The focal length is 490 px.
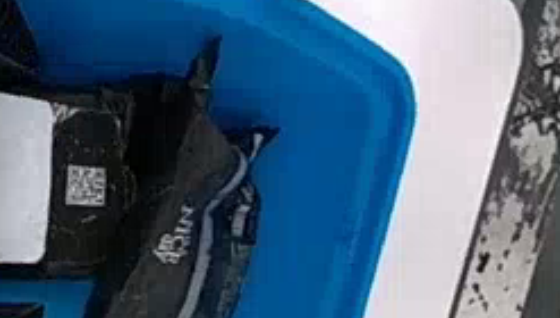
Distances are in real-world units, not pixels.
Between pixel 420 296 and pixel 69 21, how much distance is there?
293mm

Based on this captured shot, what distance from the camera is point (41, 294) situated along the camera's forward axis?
0.198 m

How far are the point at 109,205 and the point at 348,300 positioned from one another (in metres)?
0.103

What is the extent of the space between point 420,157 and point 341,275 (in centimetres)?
15.9

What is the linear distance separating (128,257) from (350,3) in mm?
199

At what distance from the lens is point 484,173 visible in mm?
385

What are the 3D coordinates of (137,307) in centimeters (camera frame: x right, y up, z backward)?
(-5.1, -5.3, -16.7)

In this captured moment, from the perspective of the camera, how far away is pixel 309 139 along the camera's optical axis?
222 millimetres

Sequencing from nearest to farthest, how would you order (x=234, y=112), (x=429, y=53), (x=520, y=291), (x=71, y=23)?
(x=71, y=23) → (x=234, y=112) → (x=429, y=53) → (x=520, y=291)

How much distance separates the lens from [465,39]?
355 mm

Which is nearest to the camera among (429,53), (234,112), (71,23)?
(71,23)

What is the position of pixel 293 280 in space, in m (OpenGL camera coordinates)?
(0.005, -0.053, -0.213)

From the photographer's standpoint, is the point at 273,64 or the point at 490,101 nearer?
the point at 273,64

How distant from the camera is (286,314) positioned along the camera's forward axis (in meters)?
0.210

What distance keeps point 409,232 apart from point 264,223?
0.475ft

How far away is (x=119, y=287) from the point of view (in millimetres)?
159

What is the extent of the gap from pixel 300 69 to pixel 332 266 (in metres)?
0.081

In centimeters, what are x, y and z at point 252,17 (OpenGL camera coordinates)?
(-1.0, 4.7, -16.7)

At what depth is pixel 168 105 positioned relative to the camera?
17.5 cm

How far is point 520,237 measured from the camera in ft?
6.156

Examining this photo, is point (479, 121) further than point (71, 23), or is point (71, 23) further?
point (479, 121)

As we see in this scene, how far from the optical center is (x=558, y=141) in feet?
6.405

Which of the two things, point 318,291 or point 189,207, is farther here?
point 318,291
